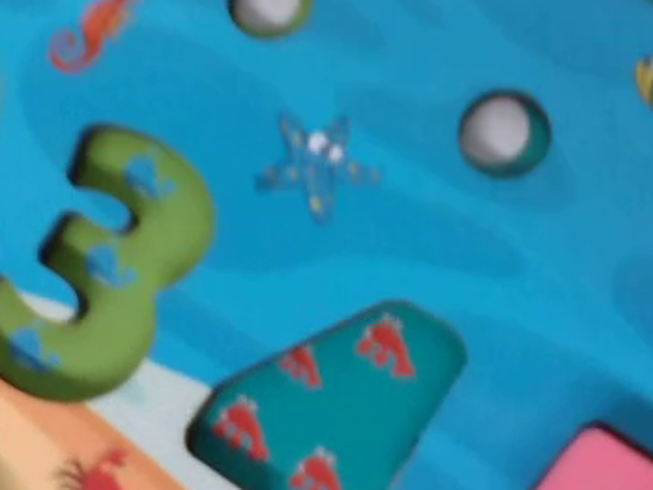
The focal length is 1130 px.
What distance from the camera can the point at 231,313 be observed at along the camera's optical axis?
148mm

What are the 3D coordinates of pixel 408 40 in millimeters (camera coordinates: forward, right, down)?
(149, 11, -27)

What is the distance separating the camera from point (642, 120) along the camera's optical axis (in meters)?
0.143

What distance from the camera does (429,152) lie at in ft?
0.482

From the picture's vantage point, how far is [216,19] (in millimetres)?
154

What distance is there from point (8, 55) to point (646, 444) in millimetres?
100

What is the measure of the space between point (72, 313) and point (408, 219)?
46mm

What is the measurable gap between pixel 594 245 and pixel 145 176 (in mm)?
60

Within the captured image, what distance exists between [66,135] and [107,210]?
1.2cm

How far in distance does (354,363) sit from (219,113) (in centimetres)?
3.8

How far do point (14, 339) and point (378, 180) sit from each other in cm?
5.4

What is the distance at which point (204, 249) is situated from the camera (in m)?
0.151

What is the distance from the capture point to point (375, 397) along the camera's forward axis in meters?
0.146

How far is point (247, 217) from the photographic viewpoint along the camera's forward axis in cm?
15.0

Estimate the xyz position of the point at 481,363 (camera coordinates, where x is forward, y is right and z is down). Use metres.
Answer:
(0.142, 0.019, 0.015)

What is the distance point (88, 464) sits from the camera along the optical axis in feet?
0.483

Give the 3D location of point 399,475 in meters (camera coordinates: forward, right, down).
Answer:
(0.142, 0.009, 0.029)

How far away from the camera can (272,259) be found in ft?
0.486
